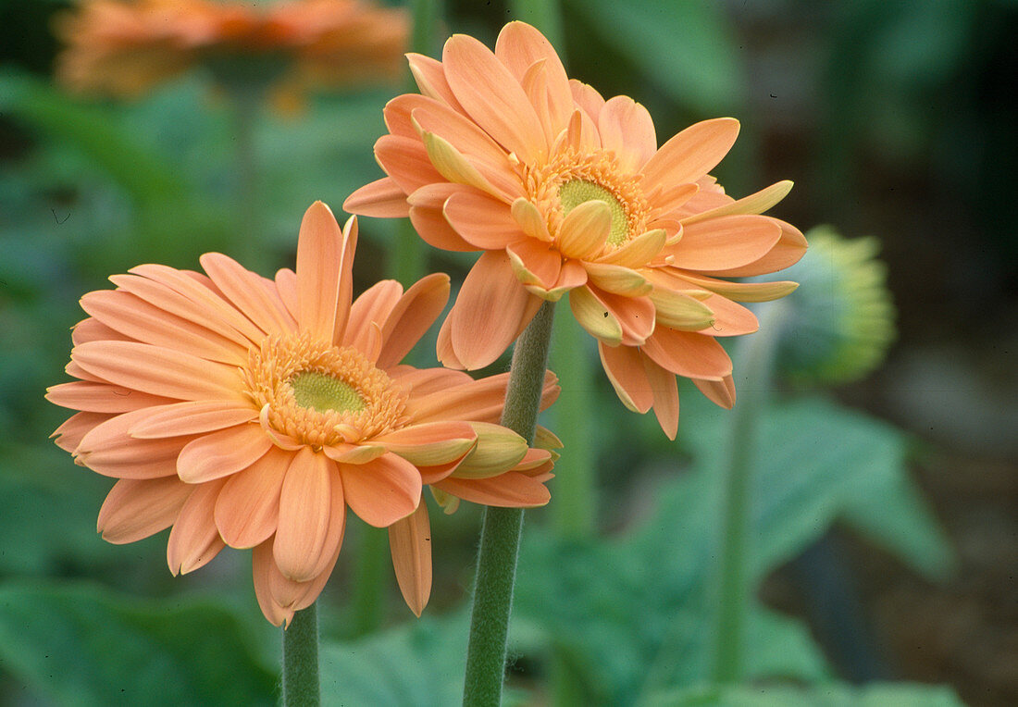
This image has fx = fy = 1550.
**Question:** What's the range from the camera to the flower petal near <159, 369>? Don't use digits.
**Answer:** Twenty-seven centimetres

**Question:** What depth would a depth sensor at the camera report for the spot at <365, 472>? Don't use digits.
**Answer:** Twenty-seven centimetres

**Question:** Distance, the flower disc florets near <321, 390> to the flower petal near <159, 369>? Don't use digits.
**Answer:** Three centimetres

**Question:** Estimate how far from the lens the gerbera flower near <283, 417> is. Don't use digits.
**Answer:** Twenty-eight centimetres

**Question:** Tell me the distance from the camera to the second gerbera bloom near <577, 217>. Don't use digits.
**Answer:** Twenty-six centimetres

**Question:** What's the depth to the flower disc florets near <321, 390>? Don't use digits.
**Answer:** Twenty-nine centimetres

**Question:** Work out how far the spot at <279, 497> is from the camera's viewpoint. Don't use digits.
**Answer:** Twenty-seven centimetres

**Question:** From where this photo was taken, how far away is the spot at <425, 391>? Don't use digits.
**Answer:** Twenty-nine centimetres

